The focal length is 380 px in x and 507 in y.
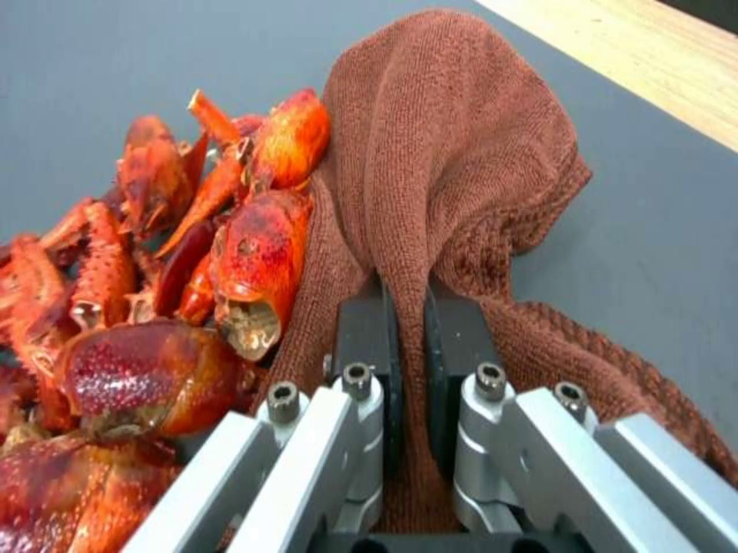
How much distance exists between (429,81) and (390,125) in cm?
2.0

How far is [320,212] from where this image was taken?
141 millimetres

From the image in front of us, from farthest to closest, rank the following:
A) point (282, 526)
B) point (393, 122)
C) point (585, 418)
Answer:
point (393, 122)
point (585, 418)
point (282, 526)

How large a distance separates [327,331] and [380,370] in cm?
3.9

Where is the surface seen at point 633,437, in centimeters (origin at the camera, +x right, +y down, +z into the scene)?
(5.0, 2.2, 7.0)

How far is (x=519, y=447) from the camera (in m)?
0.073

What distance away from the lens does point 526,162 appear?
151 millimetres

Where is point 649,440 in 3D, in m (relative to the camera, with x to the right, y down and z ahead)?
(0.052, 0.023, 0.069)

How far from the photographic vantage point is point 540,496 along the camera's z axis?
69 mm

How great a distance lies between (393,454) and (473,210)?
7.8cm

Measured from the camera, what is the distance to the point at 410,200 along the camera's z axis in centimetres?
12.1

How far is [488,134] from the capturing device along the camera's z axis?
15.0 centimetres

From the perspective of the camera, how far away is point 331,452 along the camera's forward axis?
68 mm

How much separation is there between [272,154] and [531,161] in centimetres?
10.4

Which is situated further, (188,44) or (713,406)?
(188,44)

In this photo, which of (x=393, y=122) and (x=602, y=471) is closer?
(x=602, y=471)

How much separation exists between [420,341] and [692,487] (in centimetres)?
6.2

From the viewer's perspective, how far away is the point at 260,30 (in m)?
0.242

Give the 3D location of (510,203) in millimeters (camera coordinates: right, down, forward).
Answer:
(56, -22, 147)

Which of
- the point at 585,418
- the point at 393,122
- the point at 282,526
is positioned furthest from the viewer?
the point at 393,122

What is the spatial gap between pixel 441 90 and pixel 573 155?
68mm

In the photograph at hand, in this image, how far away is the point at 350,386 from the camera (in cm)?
8.3

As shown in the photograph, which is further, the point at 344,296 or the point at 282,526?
the point at 344,296
